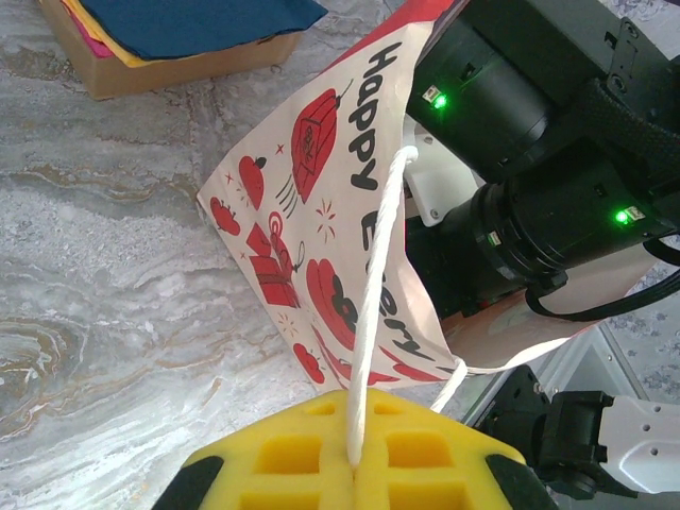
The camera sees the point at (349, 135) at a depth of 16.7 centimetres.
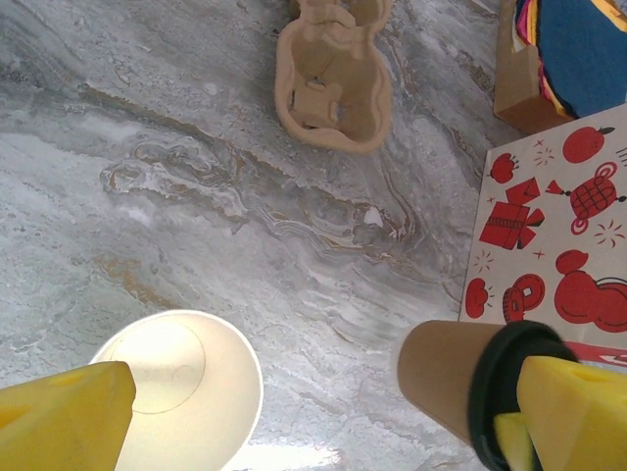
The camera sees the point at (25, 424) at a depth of 6.4 centimetres.
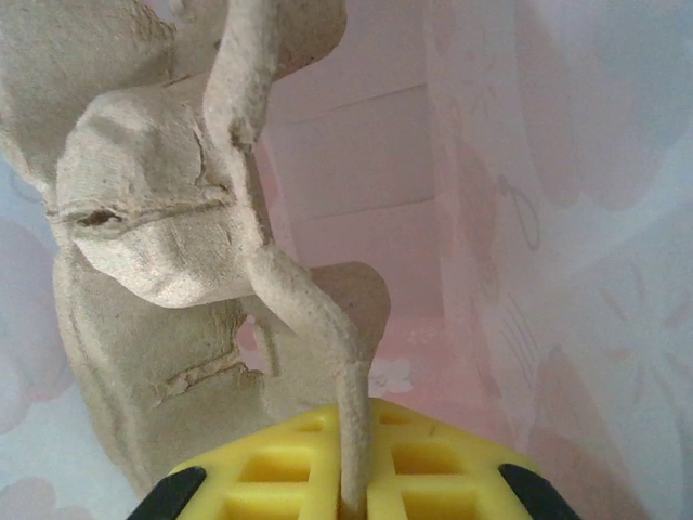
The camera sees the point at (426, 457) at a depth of 7.2 centimetres.
